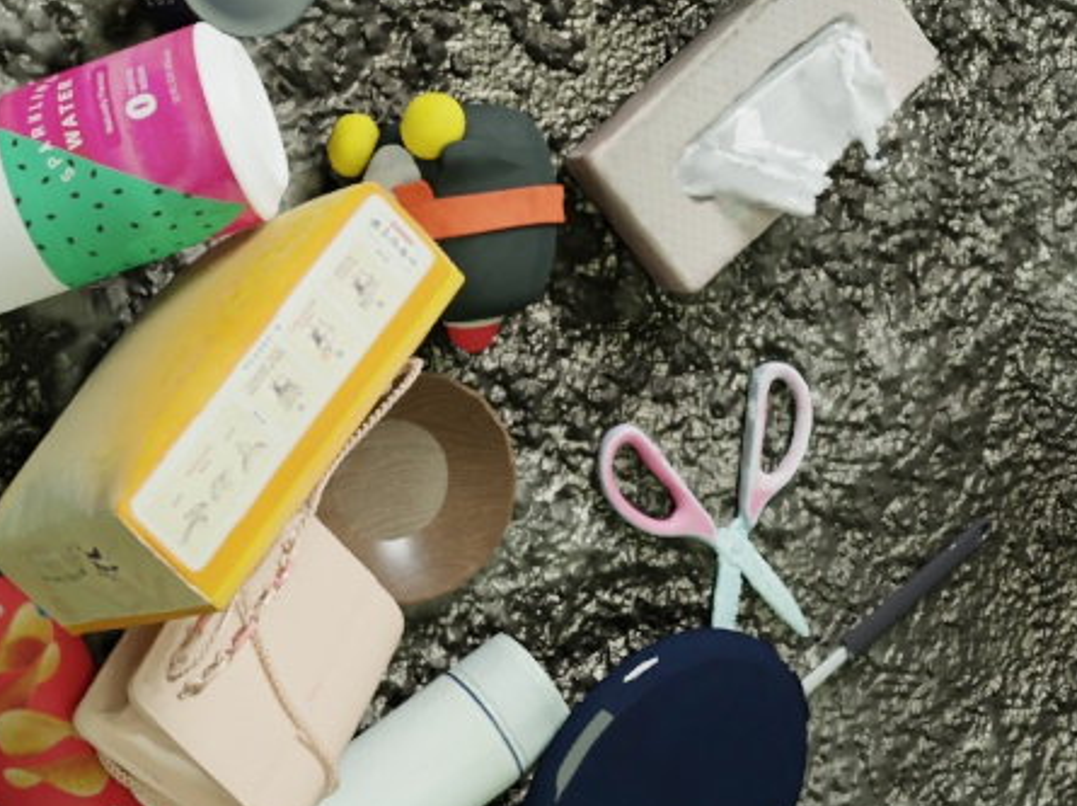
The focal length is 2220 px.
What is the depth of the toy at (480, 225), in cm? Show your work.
Endpoints: (341, 116), (494, 337)
Real span ≈ 12.7 cm
Span in the image = sqrt((494 - 341)^2 + (337 - 116)^2) = 269 px
Distance from the camera = focal length * real span / span in the image = 2220 * 12.7 / 269 = 104.8 cm
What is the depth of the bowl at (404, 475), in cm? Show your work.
Endpoints: (498, 418), (365, 566)
Real span ≈ 9.8 cm
Span in the image = sqrt((498 - 365)^2 + (566 - 418)^2) = 199 px
Distance from the camera = focal length * real span / span in the image = 2220 * 9.8 / 199 = 109.3 cm
